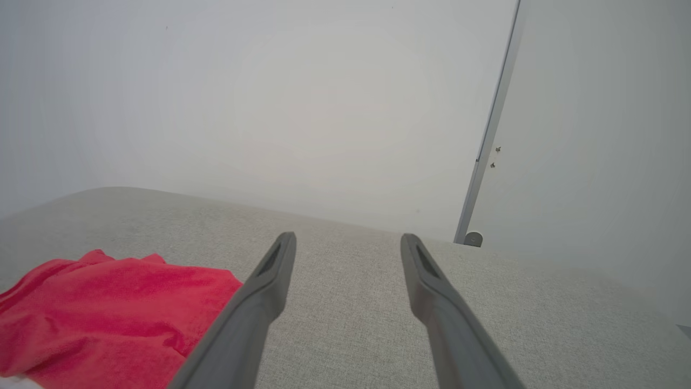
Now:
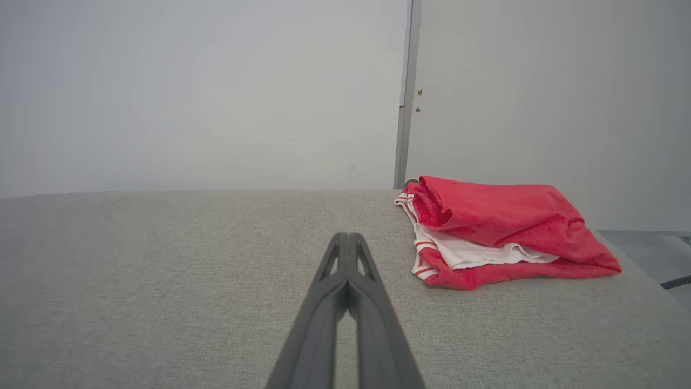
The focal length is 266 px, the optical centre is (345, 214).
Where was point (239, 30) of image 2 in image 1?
[337, 76]
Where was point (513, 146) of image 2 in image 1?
[592, 218]
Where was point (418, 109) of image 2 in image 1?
[493, 164]
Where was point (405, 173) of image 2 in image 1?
[468, 225]
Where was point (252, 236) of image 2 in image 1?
[325, 269]
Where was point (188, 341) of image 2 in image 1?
[266, 362]
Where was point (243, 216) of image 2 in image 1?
[316, 247]
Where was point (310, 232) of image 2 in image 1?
[378, 277]
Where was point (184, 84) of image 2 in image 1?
[280, 115]
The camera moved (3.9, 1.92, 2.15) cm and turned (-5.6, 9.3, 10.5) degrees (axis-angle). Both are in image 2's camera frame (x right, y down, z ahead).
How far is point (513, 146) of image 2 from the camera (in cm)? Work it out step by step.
In image 1: (592, 218)
Lens distortion: too large to triangulate
Estimated depth ≈ 66.6 cm
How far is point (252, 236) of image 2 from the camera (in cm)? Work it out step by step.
In image 1: (325, 269)
Lens distortion: small
With the camera's turn undone = (325, 269) rotated by (5.6, -9.3, -10.5) degrees = (290, 250)
Parallax in x = 290 − 252 = 38 px
Pixels from centre = 290 − 345 = -55 px
Depth = (focal length × move right − pixels from centre × move ahead) ÷ parallax = (266 × 3.9 − (-55) × 2.15) ÷ 38 = (1037.4 − (-118.25)) ÷ 38 = 1155.65 ÷ 38 = 30.4 cm
